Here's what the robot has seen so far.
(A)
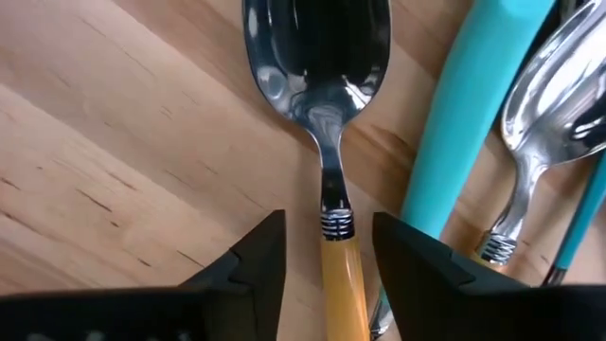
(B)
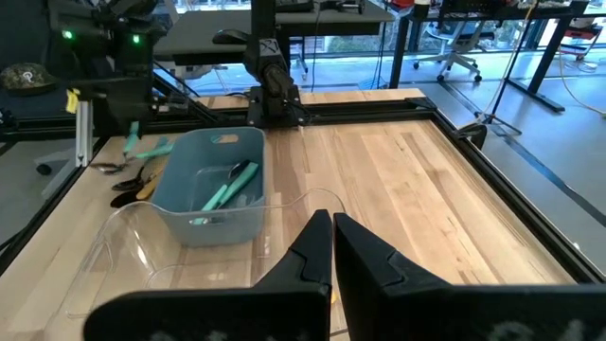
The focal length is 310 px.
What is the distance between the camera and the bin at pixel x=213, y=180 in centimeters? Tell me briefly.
Close to 53.7 cm.
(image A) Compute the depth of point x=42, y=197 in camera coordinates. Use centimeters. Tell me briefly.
Maybe 10.8 cm.
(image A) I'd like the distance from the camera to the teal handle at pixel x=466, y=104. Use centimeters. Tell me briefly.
8.3 cm from the camera.
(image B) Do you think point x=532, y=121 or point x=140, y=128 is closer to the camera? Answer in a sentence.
Point x=140, y=128 is nearer.
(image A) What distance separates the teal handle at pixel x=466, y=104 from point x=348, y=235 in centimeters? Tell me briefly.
5.3 cm or so.
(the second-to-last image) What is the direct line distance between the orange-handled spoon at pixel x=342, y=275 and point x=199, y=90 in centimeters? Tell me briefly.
Roughly 7.7 cm in a straight line.
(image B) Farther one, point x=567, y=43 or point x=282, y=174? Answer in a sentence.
Point x=567, y=43 is deeper.
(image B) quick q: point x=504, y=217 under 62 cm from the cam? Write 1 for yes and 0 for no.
1
